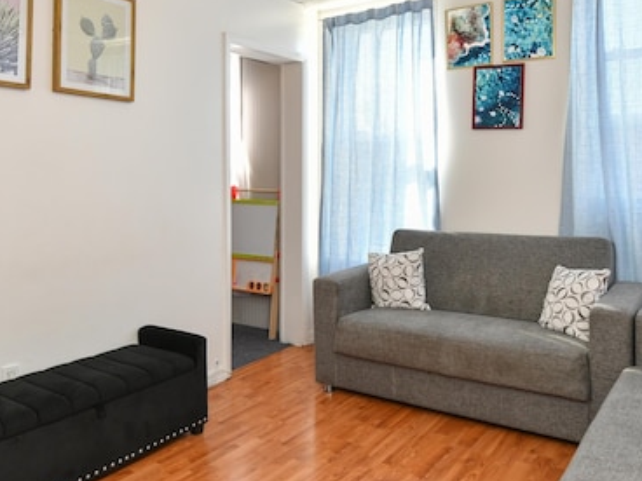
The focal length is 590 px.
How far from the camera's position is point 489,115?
3760mm

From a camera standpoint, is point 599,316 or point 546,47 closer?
point 599,316

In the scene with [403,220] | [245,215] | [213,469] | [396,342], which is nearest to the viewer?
[213,469]

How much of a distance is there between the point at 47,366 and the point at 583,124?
3146 mm

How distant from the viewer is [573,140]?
3.42 m

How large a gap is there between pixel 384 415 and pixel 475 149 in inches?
70.4

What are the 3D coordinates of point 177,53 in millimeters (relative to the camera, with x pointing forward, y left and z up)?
(3396, 834, 1094)

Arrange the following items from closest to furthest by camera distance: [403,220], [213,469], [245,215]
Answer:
[213,469] < [403,220] < [245,215]

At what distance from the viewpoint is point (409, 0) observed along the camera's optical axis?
396 cm

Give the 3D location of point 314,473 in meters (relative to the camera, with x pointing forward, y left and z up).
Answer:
(2.67, 0.02, -1.01)

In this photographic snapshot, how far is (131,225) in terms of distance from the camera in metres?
3.24

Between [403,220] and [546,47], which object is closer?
[546,47]

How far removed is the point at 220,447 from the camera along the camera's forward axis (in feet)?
9.65

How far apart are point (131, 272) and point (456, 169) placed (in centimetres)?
215

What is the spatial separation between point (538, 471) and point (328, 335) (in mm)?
1369

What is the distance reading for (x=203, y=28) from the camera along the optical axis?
3539 mm

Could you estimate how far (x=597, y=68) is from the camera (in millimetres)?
3272

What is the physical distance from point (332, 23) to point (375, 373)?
8.36 feet

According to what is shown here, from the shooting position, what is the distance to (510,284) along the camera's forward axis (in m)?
3.50

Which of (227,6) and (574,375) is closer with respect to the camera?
(574,375)

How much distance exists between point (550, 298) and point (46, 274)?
8.44ft

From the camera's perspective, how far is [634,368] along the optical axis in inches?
99.1

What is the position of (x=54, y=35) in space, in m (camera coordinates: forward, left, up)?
(2.80, 1.26, 0.98)
